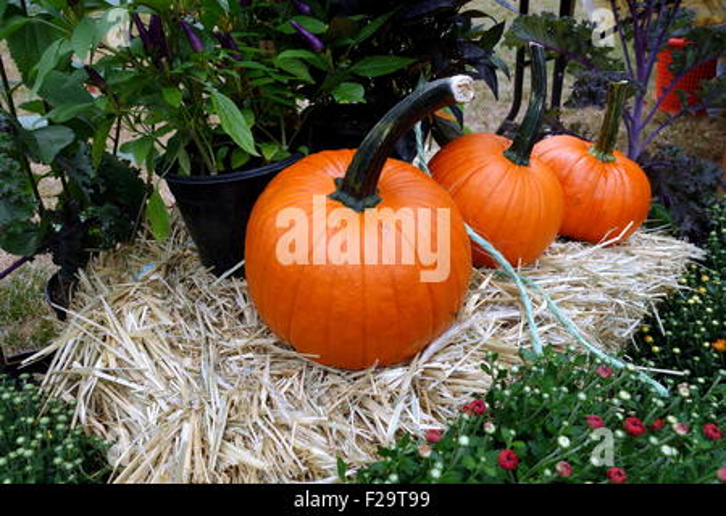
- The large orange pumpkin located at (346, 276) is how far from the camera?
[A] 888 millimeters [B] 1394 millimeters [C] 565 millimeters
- [A]
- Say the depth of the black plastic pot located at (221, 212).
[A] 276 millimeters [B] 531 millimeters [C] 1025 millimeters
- [C]
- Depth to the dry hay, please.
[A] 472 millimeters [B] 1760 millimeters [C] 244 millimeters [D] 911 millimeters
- [D]
